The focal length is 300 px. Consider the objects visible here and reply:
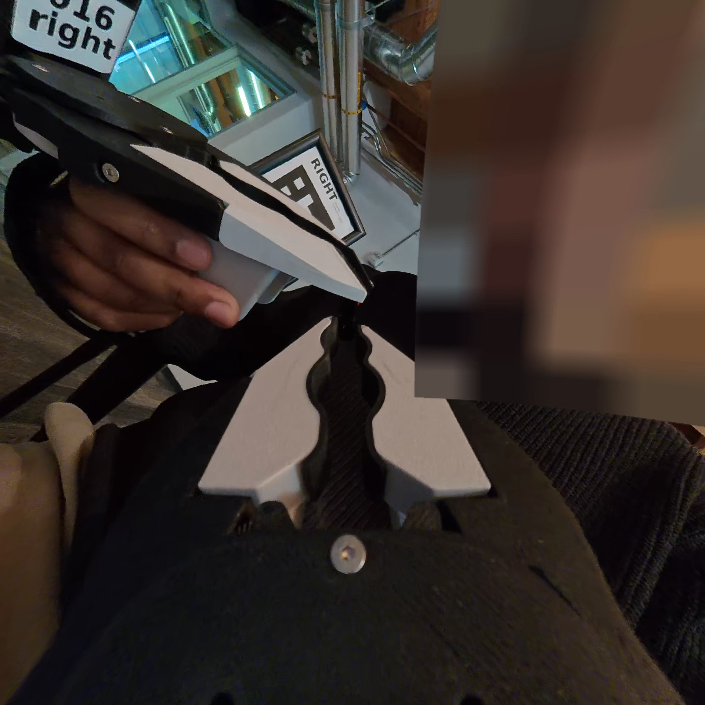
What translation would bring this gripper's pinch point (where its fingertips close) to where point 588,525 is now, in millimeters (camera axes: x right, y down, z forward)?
(150, 124, 35)

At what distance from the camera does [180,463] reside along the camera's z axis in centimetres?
6.9

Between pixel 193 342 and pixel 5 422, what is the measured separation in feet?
3.977

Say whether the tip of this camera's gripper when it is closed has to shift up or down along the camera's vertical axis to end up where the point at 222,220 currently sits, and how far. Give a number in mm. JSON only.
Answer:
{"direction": "up", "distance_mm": 34}

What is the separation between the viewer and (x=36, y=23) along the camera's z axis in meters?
0.112

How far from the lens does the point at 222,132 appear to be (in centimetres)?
246.3

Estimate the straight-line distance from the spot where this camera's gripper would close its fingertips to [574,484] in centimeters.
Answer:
18.7

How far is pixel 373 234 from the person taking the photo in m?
2.855

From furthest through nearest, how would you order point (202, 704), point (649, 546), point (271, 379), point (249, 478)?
1. point (649, 546)
2. point (271, 379)
3. point (249, 478)
4. point (202, 704)

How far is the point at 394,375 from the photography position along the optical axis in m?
0.098

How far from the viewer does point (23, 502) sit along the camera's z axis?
0.187 m

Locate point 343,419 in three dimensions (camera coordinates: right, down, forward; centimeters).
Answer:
(-0.7, 5.3, 23.5)

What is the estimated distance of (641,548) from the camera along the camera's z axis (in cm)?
17.9

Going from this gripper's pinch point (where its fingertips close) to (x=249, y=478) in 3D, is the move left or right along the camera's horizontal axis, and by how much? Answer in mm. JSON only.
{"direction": "left", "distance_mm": 23}

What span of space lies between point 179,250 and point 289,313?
21.2 cm

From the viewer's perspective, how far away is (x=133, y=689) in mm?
37

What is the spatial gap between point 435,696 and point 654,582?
232 millimetres

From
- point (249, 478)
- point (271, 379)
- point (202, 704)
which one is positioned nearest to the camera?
point (202, 704)

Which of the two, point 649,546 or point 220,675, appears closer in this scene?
point 220,675

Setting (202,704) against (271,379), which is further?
(271,379)

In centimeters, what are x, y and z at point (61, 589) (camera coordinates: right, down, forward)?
(-14.6, 11.9, 14.8)

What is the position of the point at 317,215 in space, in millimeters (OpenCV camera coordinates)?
(-83, -324, 701)

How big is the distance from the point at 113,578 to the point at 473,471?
7.2cm

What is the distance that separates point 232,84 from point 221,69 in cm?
77.9

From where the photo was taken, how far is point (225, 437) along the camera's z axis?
0.075 metres

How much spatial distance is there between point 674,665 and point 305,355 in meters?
0.256

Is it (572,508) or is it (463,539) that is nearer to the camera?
(463,539)
